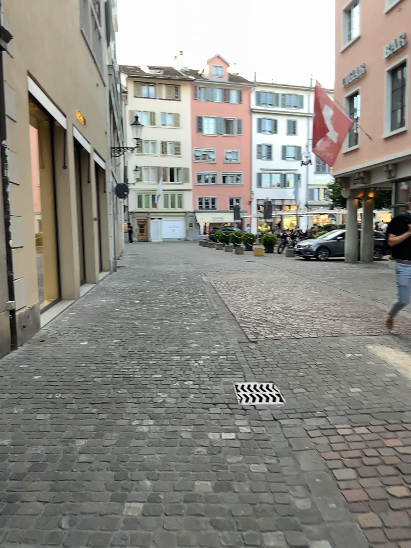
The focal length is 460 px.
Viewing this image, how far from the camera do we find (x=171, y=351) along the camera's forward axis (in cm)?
496

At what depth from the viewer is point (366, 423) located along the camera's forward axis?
3137mm

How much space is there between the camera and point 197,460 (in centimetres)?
266

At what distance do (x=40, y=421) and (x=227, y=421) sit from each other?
129 cm

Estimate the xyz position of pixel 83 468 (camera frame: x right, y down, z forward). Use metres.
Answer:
(-0.67, 1.11, 2.53)

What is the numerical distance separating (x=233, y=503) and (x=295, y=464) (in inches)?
21.4

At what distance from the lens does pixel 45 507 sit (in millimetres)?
2186

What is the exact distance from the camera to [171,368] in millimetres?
4395

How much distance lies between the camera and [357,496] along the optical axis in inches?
90.4

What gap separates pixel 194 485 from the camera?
2391 millimetres

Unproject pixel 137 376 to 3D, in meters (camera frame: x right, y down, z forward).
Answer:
(-0.61, 0.98, 4.11)

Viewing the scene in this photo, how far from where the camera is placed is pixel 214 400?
3623 millimetres

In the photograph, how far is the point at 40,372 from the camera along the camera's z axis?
13.8 ft

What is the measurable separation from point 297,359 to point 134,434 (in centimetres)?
221

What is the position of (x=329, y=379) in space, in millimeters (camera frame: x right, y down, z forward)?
(1118, 991, 4078)
